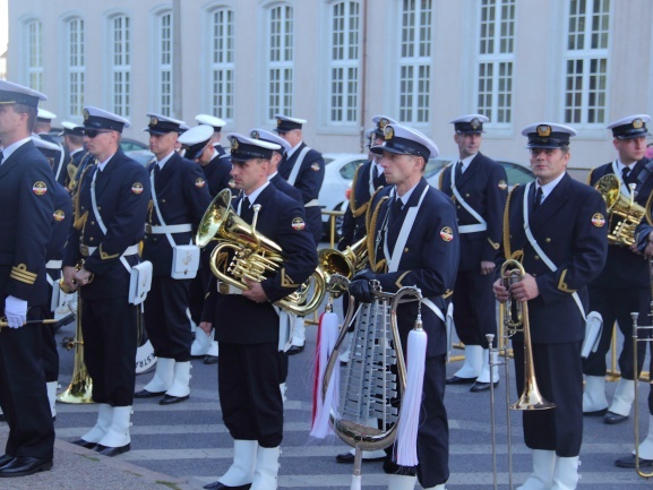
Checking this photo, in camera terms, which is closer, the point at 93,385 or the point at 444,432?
the point at 444,432

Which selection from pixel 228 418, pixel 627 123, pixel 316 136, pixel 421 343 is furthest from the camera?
pixel 316 136

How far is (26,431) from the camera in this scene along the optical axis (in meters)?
6.74

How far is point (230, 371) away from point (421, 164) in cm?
166

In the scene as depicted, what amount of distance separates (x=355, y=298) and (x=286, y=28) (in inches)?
1061

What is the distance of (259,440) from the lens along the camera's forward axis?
671 cm

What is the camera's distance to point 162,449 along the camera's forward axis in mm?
7926

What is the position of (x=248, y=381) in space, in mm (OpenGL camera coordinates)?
(-443, -777, -6722)

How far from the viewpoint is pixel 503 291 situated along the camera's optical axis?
6.60 meters

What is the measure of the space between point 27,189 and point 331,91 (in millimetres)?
24942

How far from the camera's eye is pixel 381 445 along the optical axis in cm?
586

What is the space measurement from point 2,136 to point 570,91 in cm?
2064

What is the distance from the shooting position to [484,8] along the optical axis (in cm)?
2732

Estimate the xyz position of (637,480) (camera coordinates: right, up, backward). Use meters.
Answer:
(1.92, -1.45, -7.35)

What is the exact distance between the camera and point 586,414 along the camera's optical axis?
894cm

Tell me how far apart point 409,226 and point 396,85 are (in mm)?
23776

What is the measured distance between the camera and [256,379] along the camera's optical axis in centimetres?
673

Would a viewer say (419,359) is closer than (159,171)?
Yes

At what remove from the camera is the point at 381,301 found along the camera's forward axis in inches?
234

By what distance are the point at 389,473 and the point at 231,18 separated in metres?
28.9

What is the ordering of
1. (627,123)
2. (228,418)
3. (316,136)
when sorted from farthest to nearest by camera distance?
(316,136) > (627,123) > (228,418)

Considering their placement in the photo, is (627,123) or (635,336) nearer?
(635,336)

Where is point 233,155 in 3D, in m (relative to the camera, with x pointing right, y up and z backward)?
(-0.53, 0.51, -6.81)
